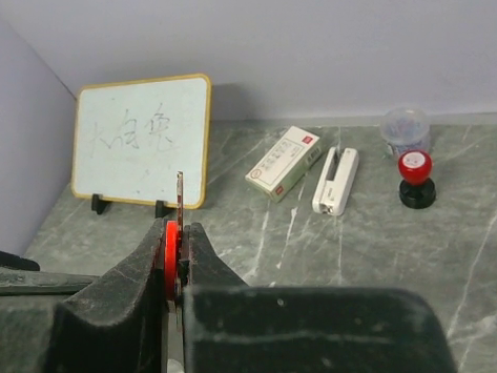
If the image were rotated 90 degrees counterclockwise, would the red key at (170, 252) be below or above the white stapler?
below
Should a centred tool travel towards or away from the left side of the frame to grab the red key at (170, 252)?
towards
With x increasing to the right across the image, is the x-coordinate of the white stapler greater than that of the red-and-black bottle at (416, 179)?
no
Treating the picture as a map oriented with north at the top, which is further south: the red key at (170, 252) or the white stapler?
the red key
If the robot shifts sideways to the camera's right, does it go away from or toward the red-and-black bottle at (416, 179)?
toward
